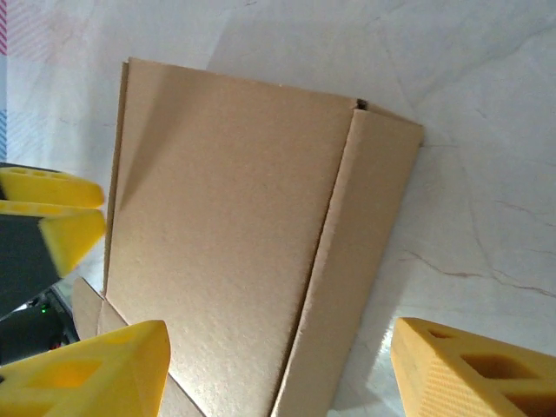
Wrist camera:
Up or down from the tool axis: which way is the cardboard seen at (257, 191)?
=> Go up.
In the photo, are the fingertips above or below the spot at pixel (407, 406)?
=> In the photo, the fingertips are above the spot at pixel (407, 406).
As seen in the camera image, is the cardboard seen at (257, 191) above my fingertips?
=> Yes.
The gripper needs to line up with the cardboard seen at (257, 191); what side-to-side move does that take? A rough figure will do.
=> Just about 8 mm to the left.
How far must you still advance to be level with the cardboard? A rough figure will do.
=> 47 mm forward.
